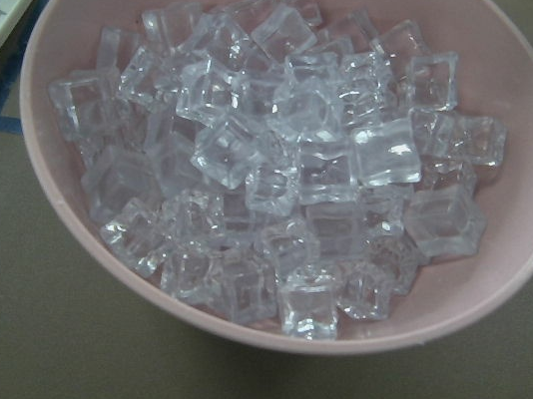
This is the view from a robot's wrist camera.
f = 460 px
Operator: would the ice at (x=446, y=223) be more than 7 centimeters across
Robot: no
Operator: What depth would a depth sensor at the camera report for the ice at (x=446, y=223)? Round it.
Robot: 19 centimeters
